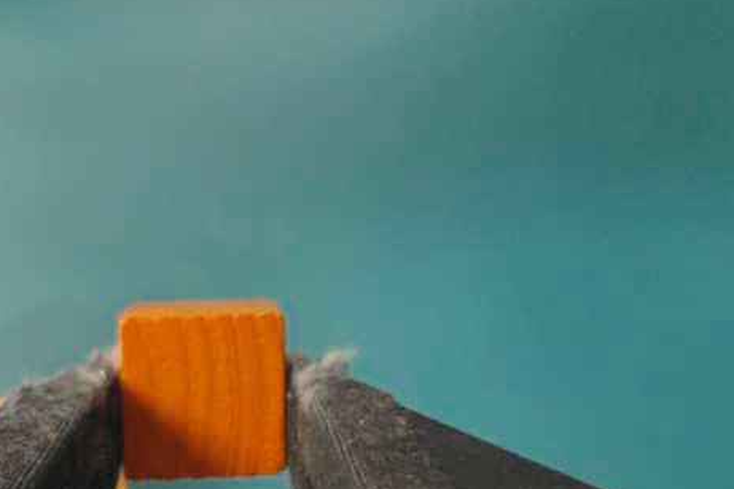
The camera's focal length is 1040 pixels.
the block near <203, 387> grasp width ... 2.2 centimeters
